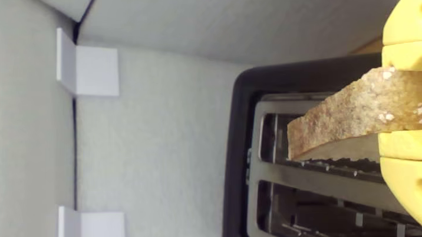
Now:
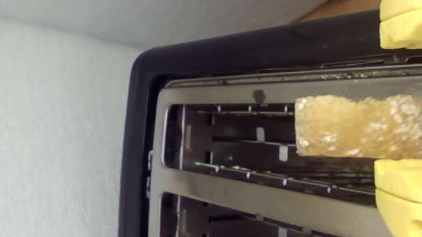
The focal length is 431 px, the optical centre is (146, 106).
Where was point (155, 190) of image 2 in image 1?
[253, 179]
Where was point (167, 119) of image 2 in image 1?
[263, 124]
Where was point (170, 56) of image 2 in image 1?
[265, 76]
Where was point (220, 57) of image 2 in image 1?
[304, 77]
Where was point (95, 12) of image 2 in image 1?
[203, 37]
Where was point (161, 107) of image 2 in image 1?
[258, 115]
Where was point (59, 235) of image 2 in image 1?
[178, 211]
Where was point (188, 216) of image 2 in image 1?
[280, 200]
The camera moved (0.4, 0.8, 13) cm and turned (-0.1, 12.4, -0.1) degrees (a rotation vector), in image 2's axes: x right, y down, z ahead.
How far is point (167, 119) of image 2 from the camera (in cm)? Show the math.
Match in image 1: (263, 124)
Lens distortion: small
Corrected for the turn = (263, 124) rotated by (0.1, -12.4, 0.1) degrees = (167, 123)
Shift in y = 123 - 119 = 4 px, too small to triangulate
Estimated depth ≈ 36.9 cm
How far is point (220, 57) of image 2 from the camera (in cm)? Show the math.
Match in image 1: (304, 77)
Lens distortion: small
Corrected for the turn = (304, 77) rotated by (0.1, -12.4, 0.1) degrees = (205, 78)
Shift in y = 78 - 57 = 21 px
Pixels from centre = 78 - 106 = -28 px
Depth = (focal length · move down - pixels from centre · move ahead) / shift = (431 · 0.8 - (-28) · 13) / 21 = (344.8 - (-364)) / 21 = 708.8 / 21 = 33.8 cm
